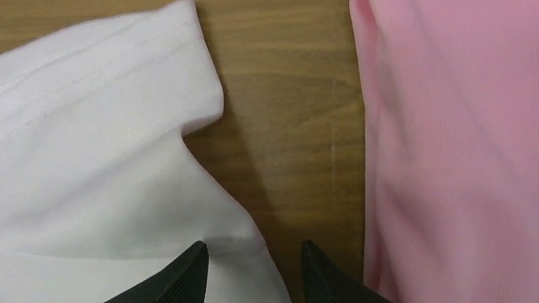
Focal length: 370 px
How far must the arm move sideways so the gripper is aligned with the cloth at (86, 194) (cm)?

7.1 to the left

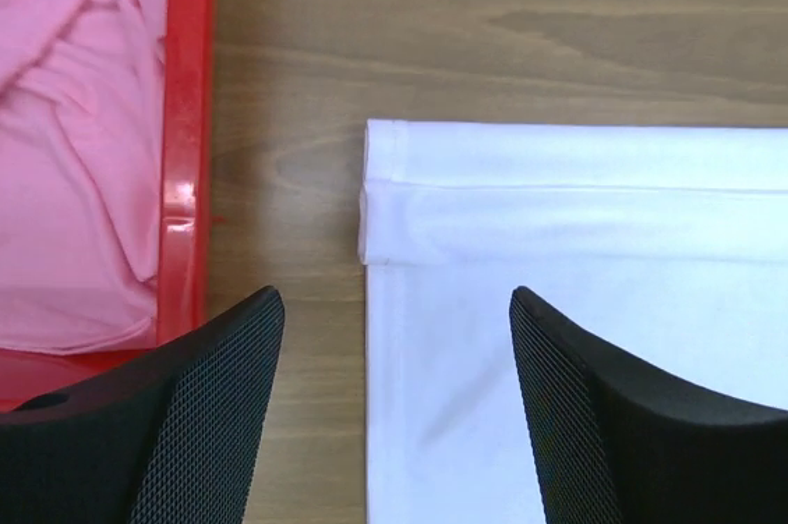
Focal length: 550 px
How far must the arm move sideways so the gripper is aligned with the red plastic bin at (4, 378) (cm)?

15.0 to the left

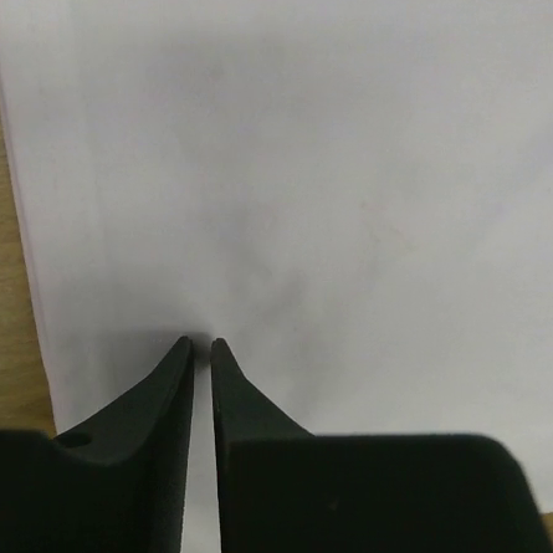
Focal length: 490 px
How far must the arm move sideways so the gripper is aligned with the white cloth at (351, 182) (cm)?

4.6 to the right

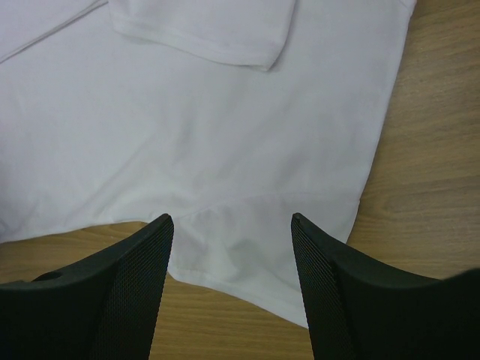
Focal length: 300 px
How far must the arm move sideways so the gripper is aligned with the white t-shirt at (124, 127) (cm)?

11.4 to the left

